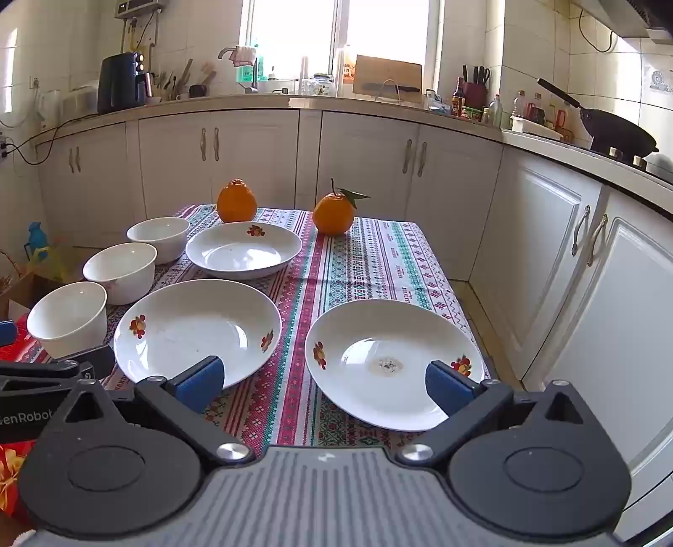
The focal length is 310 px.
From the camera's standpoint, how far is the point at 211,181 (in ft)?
4.047

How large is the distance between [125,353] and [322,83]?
1528mm

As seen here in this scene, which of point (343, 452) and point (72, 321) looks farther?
point (72, 321)

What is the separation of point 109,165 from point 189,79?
0.671m

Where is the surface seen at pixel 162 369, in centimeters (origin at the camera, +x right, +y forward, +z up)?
(-16.5, 27.8, -8.1)

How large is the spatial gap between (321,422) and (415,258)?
38.0cm

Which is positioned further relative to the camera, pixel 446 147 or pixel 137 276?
pixel 446 147

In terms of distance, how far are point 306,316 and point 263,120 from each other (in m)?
1.017

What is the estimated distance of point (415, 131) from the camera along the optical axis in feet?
3.529

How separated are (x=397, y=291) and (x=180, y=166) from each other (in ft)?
3.889

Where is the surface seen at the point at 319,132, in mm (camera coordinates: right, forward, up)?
(-30, 1112, 609)

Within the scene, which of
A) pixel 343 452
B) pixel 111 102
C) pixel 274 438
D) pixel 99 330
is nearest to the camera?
pixel 343 452

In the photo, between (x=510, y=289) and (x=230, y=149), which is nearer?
(x=510, y=289)

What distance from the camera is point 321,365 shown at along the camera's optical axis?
0.965ft

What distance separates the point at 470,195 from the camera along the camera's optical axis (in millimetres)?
1187

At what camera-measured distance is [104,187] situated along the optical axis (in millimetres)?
1241

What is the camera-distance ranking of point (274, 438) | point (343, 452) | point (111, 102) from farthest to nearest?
1. point (111, 102)
2. point (274, 438)
3. point (343, 452)

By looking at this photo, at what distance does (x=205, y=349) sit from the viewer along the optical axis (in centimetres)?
31.2

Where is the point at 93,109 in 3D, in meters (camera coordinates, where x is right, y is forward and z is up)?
(-1.240, 1.103, 0.955)

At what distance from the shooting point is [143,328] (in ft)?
1.019

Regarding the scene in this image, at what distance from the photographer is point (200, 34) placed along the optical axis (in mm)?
1218

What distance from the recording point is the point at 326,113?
1.066 m

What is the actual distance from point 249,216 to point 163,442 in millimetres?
582
